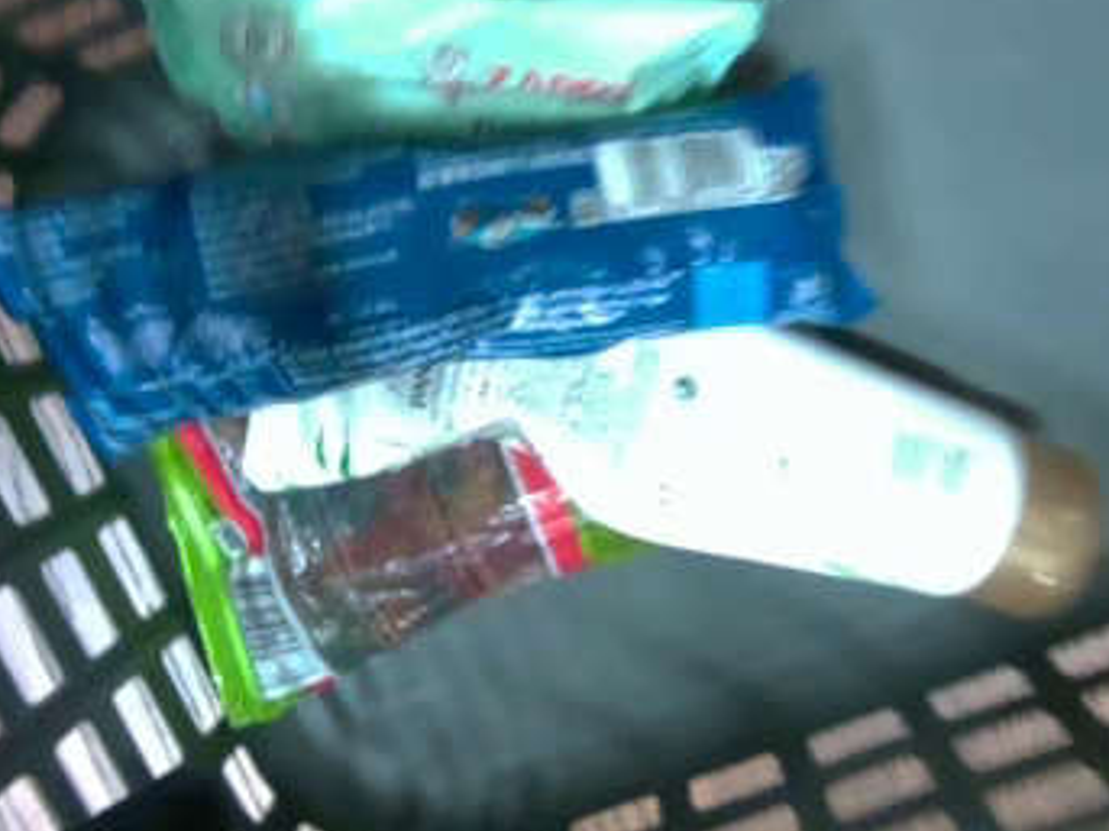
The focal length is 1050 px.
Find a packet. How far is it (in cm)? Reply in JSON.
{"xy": [273, 279], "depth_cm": 21.9}
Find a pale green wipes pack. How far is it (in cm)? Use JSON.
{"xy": [344, 30], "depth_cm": 21.1}
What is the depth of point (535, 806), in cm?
30.9
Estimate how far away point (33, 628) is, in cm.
23.2
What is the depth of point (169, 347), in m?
0.217
